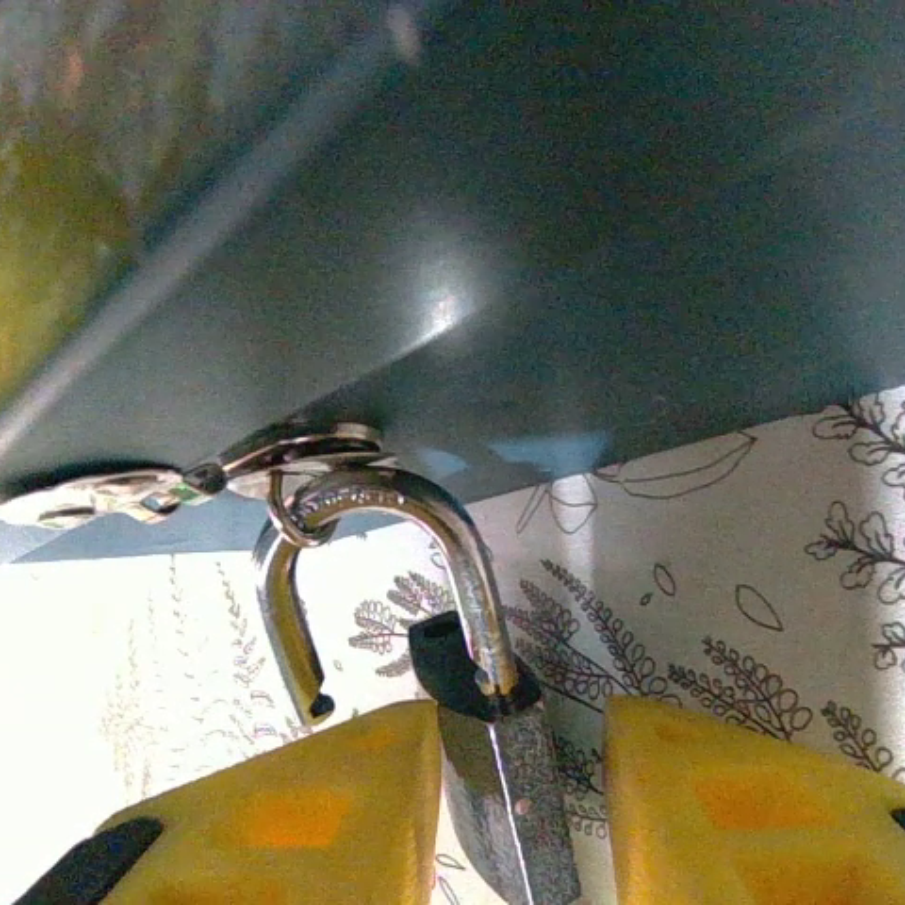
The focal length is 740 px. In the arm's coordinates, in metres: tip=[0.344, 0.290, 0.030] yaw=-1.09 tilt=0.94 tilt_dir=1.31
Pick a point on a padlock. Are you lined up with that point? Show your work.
Padlock: pixel (500, 775)
Going straight down, the gripper lands at: (521, 732)
Gap right in the picture ≈ -0.003 m
Gap up in the picture ≈ -0.005 m
Picture right, in the arm's axes = (cos(yaw), sin(yaw)) = (cos(-1.09), sin(-1.09)) = (0.462, -0.887)
Picture up, in the arm's axes = (-sin(yaw), cos(yaw)) = (0.887, 0.462)
Move = gap right · picture right + gap up · picture up = -0.003 · (0.462, -0.887) + (-0.005) · (0.887, 0.462) = (-0.006, 0.000) m
Target = tip + move = (0.344, 0.290) + (-0.006, 0.000) = (0.338, 0.290) m
Length of the move = √((-0.006)² + 0.000²) = 0.006 m
Lined up (within 0.02 m)? 0.006 < 0.02, so yes
